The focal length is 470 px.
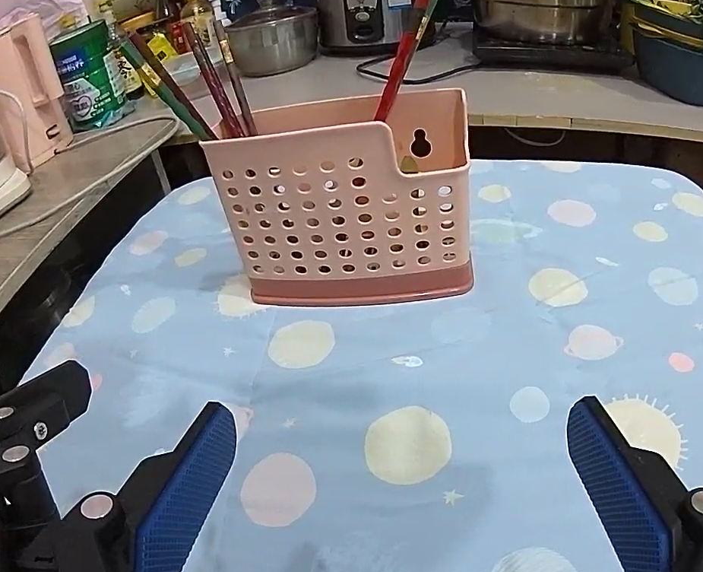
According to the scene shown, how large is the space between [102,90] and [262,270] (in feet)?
2.187

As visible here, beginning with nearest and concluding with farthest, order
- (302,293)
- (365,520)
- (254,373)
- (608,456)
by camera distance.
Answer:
1. (608,456)
2. (365,520)
3. (254,373)
4. (302,293)

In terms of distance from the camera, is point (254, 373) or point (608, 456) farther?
point (254, 373)

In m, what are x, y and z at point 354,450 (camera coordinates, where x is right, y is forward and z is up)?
(0.000, 0.275, -0.100)

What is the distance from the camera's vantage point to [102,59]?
2.401 feet

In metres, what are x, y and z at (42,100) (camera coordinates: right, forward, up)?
(-0.509, 0.598, 0.292)

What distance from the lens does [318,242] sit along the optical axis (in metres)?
0.348

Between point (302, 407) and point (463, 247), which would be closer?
point (302, 407)

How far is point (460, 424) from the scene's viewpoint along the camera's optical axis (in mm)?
274

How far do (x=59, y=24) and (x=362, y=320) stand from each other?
3.269 feet

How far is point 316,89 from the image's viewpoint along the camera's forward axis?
2.365ft

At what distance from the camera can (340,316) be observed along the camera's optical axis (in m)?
0.367

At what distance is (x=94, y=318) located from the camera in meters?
0.421

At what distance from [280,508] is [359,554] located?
55mm

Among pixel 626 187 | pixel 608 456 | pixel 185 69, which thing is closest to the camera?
pixel 608 456

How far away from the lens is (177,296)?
422 millimetres

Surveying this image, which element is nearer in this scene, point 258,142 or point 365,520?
point 365,520

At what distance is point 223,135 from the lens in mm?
342

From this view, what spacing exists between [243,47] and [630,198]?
0.733m

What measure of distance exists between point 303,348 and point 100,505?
0.896 ft

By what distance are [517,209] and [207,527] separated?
0.384 m

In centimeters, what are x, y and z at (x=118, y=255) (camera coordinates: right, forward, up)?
(-27.1, 49.9, 3.4)

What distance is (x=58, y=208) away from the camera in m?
0.477
